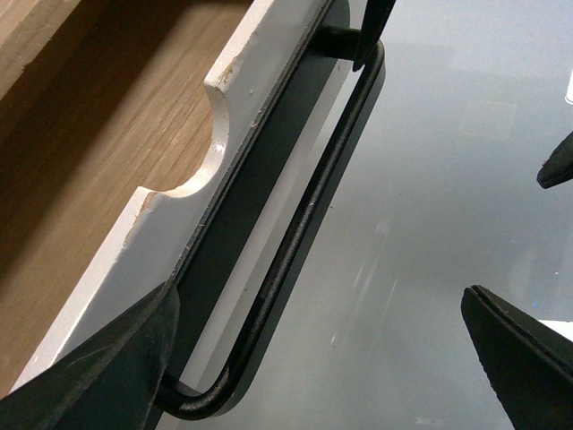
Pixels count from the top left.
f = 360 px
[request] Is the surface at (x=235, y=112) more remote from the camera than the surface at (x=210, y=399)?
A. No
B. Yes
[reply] B. Yes
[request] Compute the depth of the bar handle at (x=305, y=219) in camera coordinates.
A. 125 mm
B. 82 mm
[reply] A. 125 mm
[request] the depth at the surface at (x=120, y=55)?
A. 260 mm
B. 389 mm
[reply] A. 260 mm
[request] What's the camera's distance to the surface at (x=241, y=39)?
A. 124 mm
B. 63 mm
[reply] A. 124 mm
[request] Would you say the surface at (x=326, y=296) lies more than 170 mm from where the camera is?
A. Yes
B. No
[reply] A. Yes
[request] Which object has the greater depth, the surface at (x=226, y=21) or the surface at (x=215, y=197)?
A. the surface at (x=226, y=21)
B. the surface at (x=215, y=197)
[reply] A. the surface at (x=226, y=21)
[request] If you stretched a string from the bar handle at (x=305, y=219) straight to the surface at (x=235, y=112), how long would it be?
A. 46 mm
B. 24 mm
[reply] A. 46 mm
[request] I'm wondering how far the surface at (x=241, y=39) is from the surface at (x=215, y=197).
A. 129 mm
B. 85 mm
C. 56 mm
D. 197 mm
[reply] C. 56 mm
